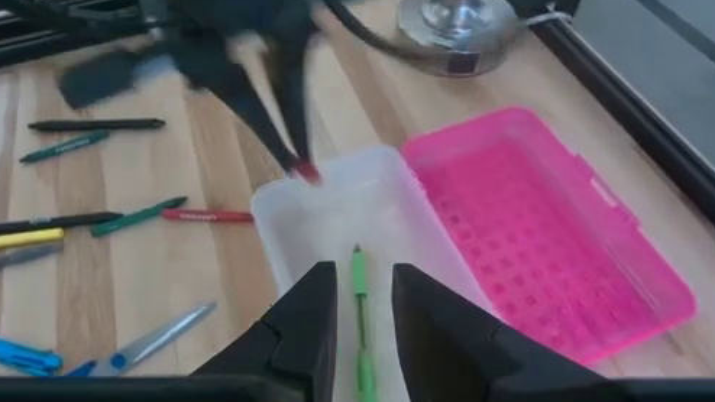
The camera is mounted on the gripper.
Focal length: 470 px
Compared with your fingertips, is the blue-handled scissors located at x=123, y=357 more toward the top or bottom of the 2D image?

bottom

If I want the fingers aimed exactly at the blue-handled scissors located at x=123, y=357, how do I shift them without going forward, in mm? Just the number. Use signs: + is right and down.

-156, 174

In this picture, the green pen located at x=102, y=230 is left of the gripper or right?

left

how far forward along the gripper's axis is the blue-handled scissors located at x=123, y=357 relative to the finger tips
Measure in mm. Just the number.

187

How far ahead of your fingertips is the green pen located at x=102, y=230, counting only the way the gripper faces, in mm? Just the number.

279

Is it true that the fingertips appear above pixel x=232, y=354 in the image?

yes

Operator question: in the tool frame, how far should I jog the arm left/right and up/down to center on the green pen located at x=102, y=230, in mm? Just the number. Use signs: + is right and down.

-202, 112

